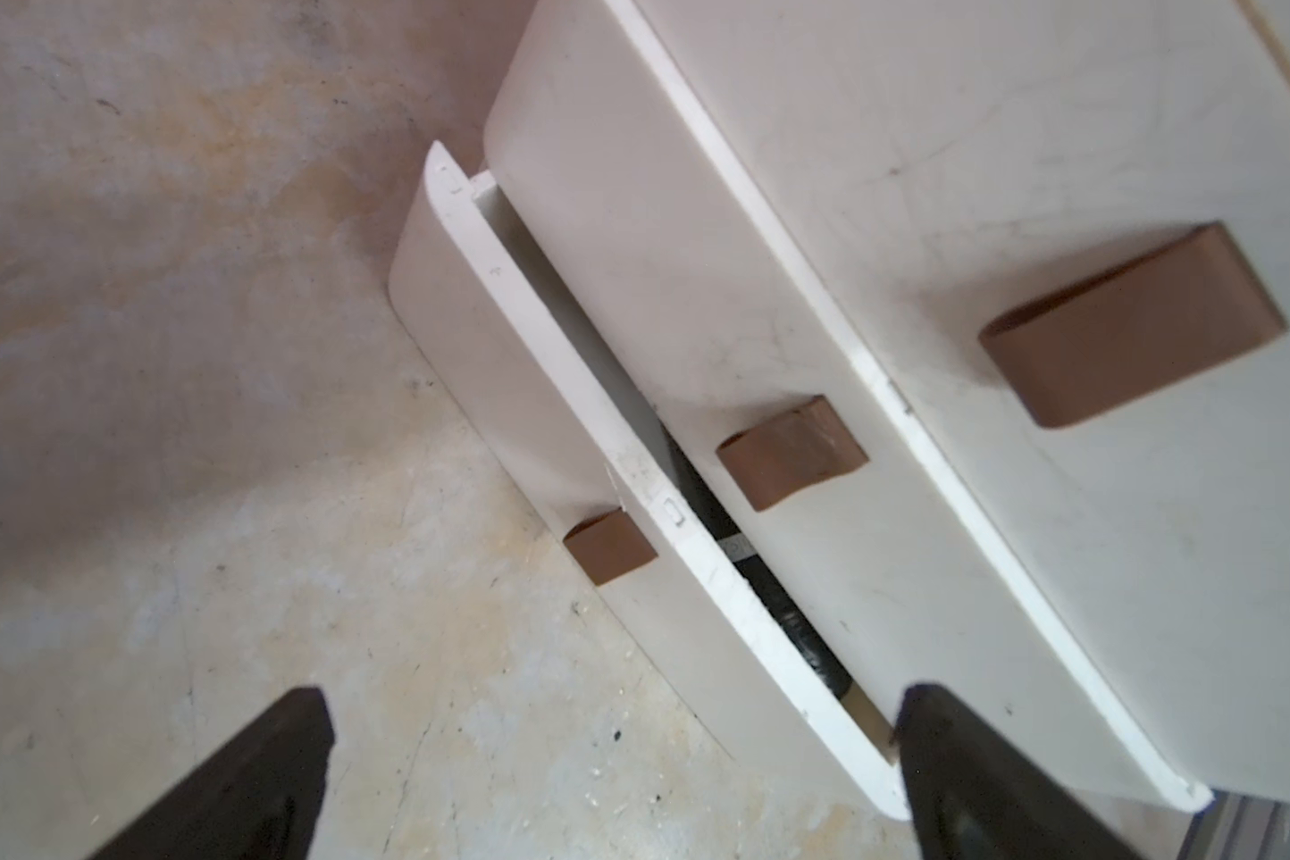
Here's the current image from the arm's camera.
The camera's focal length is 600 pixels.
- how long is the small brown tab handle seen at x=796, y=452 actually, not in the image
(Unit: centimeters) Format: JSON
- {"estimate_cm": 3.4}
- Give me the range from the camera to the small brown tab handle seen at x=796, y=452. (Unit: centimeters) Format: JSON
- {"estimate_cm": 16.1}
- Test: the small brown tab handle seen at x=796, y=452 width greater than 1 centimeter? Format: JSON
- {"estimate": true}
